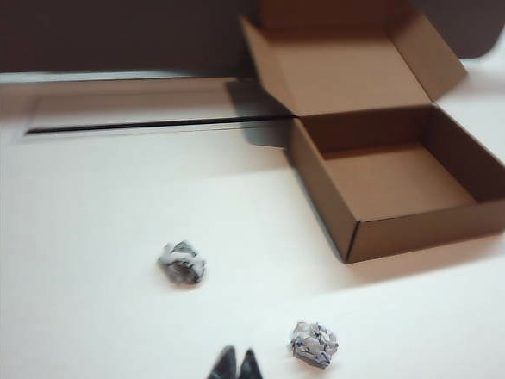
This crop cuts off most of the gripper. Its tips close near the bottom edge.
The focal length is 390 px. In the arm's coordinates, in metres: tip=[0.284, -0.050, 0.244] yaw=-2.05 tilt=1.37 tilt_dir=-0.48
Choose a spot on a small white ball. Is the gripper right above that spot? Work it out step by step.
Small white ball: pixel (314, 343)
Where the gripper would land: below the picture
Offset right in the picture ≈ 0.041 m
Offset up in the picture ≈ 0.118 m
Picture right, in the arm's axes = (cos(yaw), sin(yaw)) = (cos(-2.05), sin(-2.05)) = (-0.461, -0.887)
Picture up, in the arm's axes = (-sin(yaw), cos(yaw)) = (0.887, -0.461)
Move = offset right × picture right + offset up × picture up = 0.041 × (-0.461, -0.887) + 0.118 × (0.887, -0.461) = (0.086, -0.091) m
New position = tip + move = (0.284, -0.050) + (0.086, -0.091) = (0.370, -0.141) m
Distance to move = √(0.086² + (-0.091)²) = 0.125 m
Lined up (within 0.02 m)? 0.125 ≥ 0.02, so no
